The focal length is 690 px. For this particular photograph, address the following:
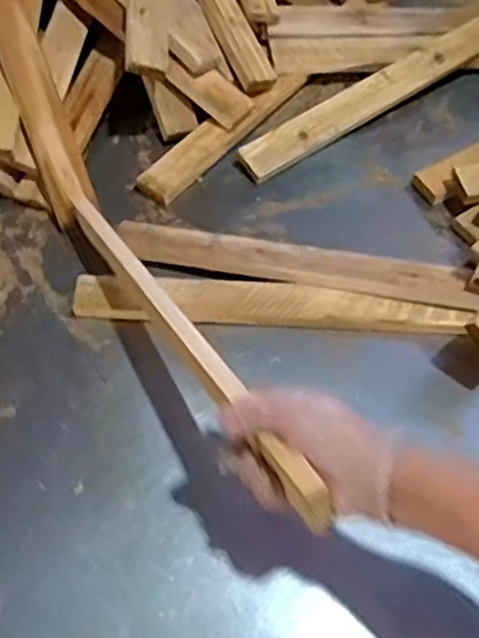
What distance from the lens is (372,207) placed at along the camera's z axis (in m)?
0.894

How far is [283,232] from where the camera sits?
34.26 inches

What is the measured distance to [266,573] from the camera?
2.016 feet

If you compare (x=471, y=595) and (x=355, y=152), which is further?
(x=355, y=152)

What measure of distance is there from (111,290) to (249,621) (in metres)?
0.381

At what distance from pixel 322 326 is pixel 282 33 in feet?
1.604

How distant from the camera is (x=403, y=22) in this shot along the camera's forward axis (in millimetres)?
1049

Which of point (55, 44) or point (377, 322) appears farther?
point (55, 44)

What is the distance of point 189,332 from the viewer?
60.7cm

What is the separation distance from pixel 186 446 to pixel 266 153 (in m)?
0.420

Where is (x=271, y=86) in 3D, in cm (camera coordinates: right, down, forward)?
(4.6, -32.5, 98.2)

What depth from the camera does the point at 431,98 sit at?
3.357 ft

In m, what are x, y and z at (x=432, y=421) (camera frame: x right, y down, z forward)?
(0.201, 0.107, 0.717)

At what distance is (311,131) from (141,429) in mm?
476

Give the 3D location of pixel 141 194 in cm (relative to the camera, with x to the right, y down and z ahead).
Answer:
(-12.7, -16.0, 90.4)

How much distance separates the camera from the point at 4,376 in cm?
74.5

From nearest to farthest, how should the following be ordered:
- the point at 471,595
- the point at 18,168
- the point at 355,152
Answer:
1. the point at 471,595
2. the point at 18,168
3. the point at 355,152

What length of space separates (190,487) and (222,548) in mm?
67

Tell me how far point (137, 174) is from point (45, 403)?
13.42 inches

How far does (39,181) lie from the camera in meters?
0.876

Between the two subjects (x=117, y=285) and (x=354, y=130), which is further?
(x=354, y=130)

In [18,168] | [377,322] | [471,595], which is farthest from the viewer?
[18,168]

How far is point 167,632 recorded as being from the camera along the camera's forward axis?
59.2 cm
